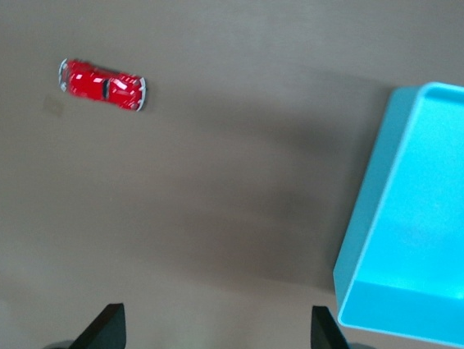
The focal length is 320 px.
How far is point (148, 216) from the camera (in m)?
0.505
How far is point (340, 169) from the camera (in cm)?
45.2
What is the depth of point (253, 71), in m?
0.411
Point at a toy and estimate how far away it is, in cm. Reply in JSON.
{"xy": [102, 84], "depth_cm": 40.5}
